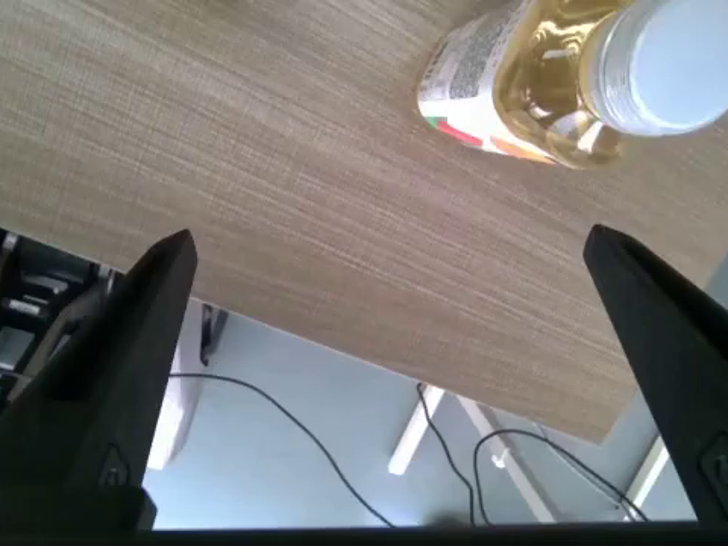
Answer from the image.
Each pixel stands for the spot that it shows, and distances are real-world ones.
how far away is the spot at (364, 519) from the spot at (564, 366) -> 1.132 m
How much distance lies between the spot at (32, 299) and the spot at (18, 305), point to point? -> 0.020 m
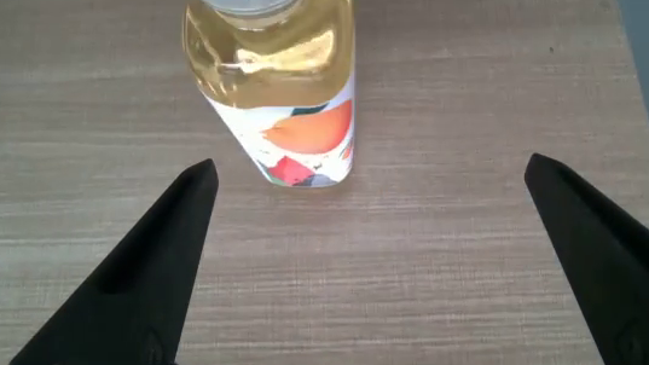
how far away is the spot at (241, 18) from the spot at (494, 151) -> 0.192 m
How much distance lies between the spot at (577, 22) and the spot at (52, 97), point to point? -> 0.384 m
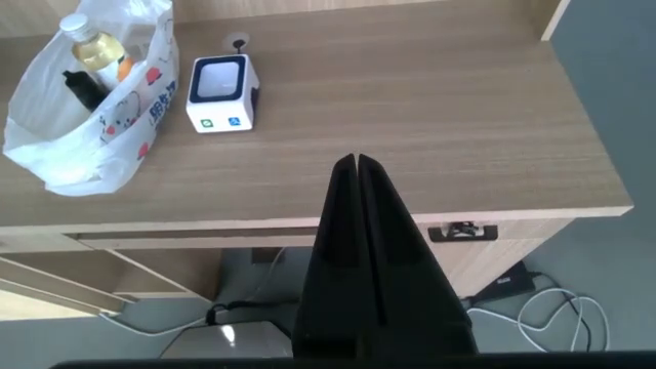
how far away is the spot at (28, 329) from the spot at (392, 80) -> 1.357 m
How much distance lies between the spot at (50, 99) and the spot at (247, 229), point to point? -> 0.367 m
